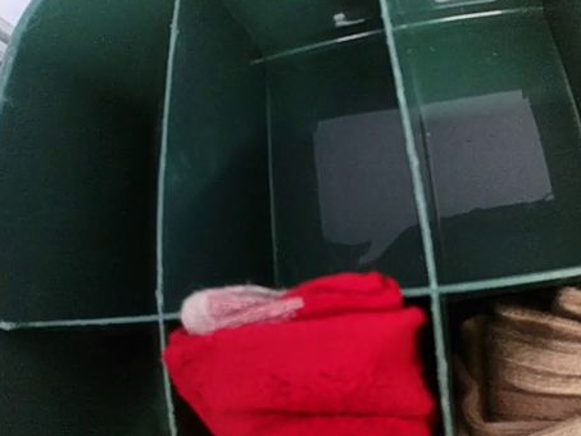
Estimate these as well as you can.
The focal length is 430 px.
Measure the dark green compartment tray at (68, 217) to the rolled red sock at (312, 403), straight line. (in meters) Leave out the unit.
0.114
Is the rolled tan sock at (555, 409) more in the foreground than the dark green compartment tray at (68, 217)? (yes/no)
Yes.
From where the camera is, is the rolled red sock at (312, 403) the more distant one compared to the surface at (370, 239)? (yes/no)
No.
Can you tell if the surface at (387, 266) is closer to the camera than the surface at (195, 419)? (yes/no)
No.
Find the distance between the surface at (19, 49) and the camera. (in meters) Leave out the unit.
0.124
